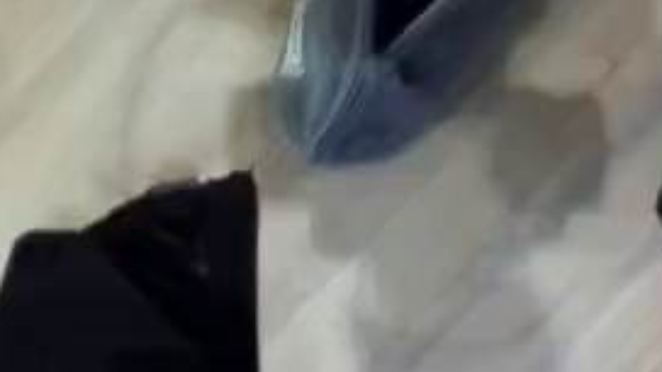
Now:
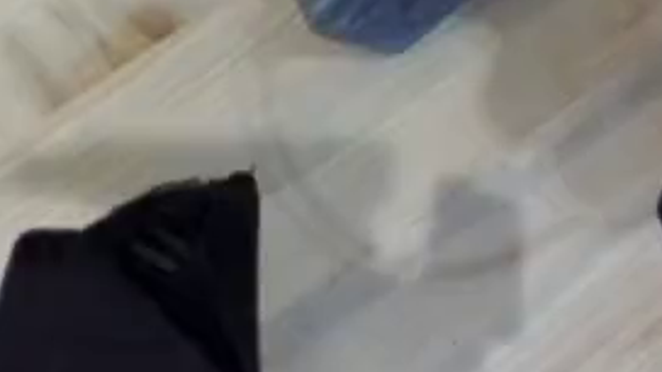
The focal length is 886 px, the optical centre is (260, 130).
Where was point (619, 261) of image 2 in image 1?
[635, 297]
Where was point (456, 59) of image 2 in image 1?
[449, 150]
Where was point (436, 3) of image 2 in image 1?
[411, 122]
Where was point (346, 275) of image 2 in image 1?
[382, 358]
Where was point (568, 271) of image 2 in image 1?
[584, 318]
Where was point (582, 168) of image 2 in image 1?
[582, 223]
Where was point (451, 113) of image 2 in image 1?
[449, 199]
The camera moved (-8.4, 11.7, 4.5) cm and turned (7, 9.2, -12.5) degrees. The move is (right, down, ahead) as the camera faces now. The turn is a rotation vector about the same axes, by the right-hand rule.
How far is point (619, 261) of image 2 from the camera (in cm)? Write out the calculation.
In image 1: (635, 297)
Lens distortion: small
Without the rotation = (635, 297) rotated by (-7, -9.2, 12.5) degrees = (433, 462)
Shift in y = 462 - 261 = 201 px
Pixels from centre = 462 - 130 = 332 px
Depth = (focal length * move down - pixels from centre * move ahead) / shift = (886 * 11.7 - 332 * 4.5) / 201 = (10366.2 - 1494) / 201 = 8872.2 / 201 = 44.1 cm
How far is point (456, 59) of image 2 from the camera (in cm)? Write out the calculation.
In image 1: (449, 150)
Lens distortion: small
Without the rotation = (449, 150) rotated by (-7, -9.2, 12.5) degrees = (286, 282)
Shift in y = 282 - 59 = 223 px
Pixels from centre = 282 - 130 = 152 px
Depth = (focal length * move down - pixels from centre * move ahead) / shift = (886 * 11.7 - 152 * 4.5) / 223 = (10366.2 - 684) / 223 = 9682.2 / 223 = 43.4 cm
